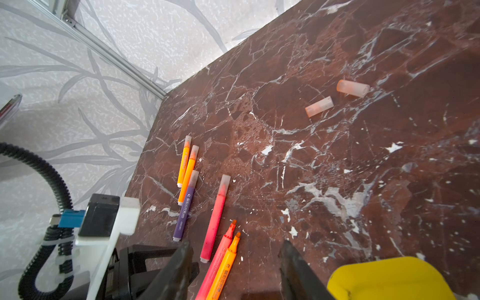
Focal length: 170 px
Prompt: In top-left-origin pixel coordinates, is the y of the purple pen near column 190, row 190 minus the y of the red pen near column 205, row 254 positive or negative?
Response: negative

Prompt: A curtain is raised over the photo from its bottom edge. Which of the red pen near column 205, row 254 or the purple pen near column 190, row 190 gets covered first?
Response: the red pen

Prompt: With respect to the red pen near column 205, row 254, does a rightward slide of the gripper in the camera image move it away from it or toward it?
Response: away from it

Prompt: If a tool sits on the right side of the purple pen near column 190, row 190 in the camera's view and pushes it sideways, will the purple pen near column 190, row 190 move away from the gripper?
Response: yes

